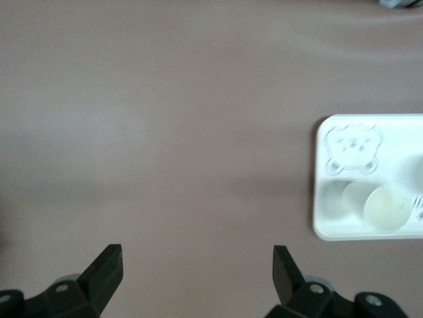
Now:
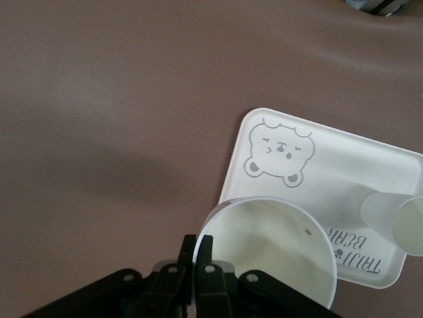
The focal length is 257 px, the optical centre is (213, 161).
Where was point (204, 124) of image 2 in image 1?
[285, 143]
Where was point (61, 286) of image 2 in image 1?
[204, 303]
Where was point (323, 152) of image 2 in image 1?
[389, 136]
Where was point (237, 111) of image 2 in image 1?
[308, 124]
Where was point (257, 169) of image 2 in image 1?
[338, 166]
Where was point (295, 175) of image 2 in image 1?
[370, 163]
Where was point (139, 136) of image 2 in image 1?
[234, 168]
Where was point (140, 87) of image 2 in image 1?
[225, 127]
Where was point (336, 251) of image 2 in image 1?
[418, 215]
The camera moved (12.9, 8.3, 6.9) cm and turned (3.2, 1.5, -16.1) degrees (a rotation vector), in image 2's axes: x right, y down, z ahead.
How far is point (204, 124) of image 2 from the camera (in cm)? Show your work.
Match in image 1: (285, 143)
Lens distortion: small
Corrected for the turn = (285, 143) rotated by (-3.2, -1.5, 16.1) degrees = (278, 177)
Shift in x = 278 - 204 = 74 px
Pixels from centre = 278 - 213 = 65 px
Depth = (focal length × move right - pixels from centre × move ahead) / shift = (257 × 12.9 - 65 × 6.9) / 74 = (3315.3 - 448.5) / 74 = 2866.8 / 74 = 38.7 cm
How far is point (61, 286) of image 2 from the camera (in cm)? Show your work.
Match in image 1: (204, 303)
Lens distortion: small
Corrected for the turn = (204, 303) rotated by (-3.2, -1.5, 16.1) degrees = (154, 313)
Shift in x = 154 - 61 = 93 px
Pixels from centre = 154 - 213 = -59 px
Depth = (focal length × move right - pixels from centre × move ahead) / shift = (257 × 12.9 - (-59) × 6.9) / 93 = (3315.3 - (-407.1)) / 93 = 3722.4 / 93 = 40.0 cm
